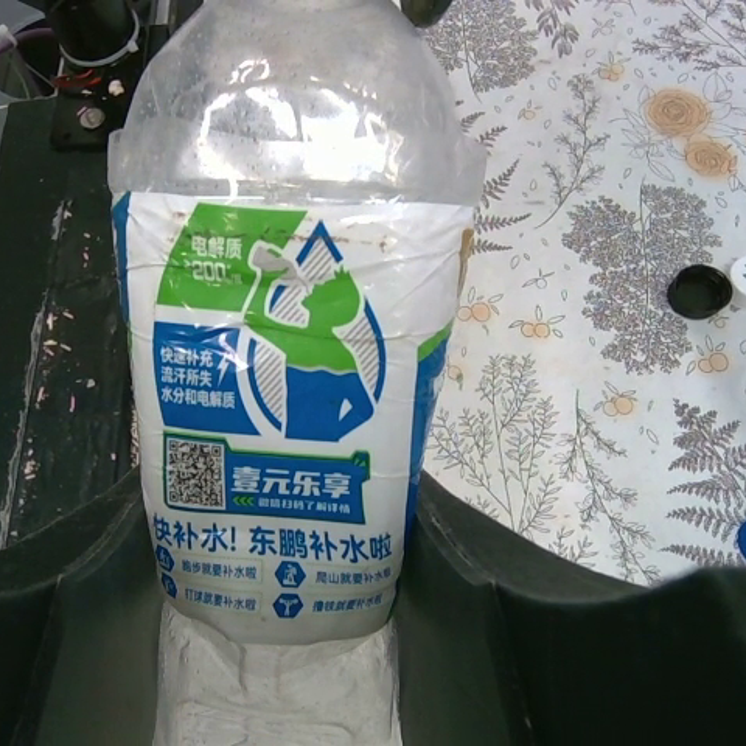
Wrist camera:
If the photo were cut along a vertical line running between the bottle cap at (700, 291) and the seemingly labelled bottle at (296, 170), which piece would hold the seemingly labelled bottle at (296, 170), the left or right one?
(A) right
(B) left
(B)
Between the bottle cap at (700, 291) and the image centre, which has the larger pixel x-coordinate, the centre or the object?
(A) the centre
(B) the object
(B)
